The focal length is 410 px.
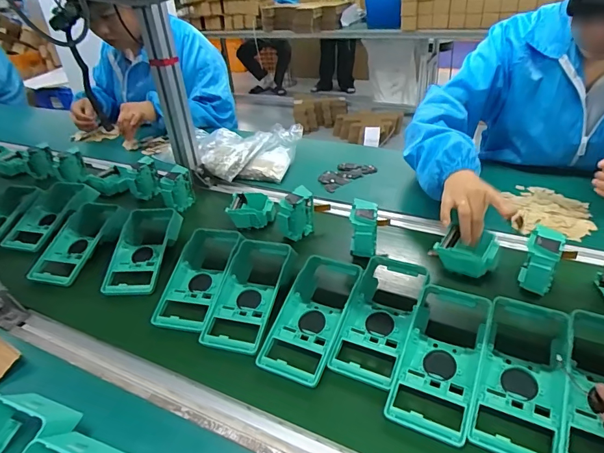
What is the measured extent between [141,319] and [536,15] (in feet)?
2.972

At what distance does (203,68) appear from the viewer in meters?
1.232

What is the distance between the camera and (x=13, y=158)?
1.121m

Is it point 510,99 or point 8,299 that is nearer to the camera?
point 8,299

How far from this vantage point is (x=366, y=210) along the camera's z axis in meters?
0.644

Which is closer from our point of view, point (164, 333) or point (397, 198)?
point (164, 333)

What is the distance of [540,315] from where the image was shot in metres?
0.496

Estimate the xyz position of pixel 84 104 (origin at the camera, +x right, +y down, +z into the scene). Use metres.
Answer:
(-0.662, -0.372, 1.244)

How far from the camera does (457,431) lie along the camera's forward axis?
0.398 m

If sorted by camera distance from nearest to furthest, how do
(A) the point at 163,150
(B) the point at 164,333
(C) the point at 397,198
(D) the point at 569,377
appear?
(D) the point at 569,377 < (B) the point at 164,333 < (C) the point at 397,198 < (A) the point at 163,150

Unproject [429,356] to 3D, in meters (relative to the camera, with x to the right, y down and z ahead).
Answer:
(0.145, 0.148, 0.465)

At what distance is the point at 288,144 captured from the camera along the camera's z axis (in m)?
0.983

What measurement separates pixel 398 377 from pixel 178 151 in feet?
2.121

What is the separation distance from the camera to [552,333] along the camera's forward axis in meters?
0.488

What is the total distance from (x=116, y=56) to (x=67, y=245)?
87.4 cm

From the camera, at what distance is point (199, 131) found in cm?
106.9

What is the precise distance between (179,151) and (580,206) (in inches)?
30.66

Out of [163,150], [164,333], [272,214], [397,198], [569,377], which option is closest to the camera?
[569,377]

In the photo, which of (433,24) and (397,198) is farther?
(433,24)

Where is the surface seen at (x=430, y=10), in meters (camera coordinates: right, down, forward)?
(0.797, -1.341, 2.542)

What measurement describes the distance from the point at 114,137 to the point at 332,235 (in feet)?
2.842

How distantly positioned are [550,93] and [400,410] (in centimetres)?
69.0

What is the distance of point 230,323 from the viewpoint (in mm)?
555
